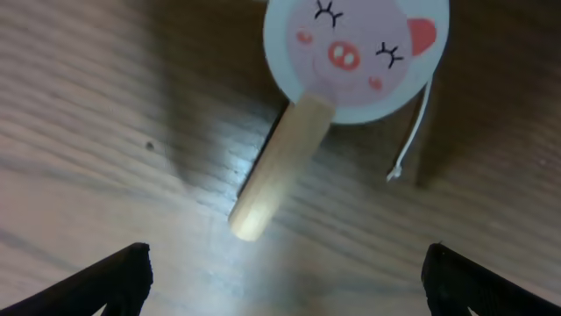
Are the gripper and the pale bare-wood handle aligned to within 0.6 inches?
No.

Are the gripper and the pig toy aligned to within 1 inch?
No.

How far ahead of your fingertips is the pig toy, counting only the way the gripper faces in inches?
0.5

Robot, how far forward along the gripper's pointing direction is the pale bare-wood handle from your fingertips in inches?
0.5

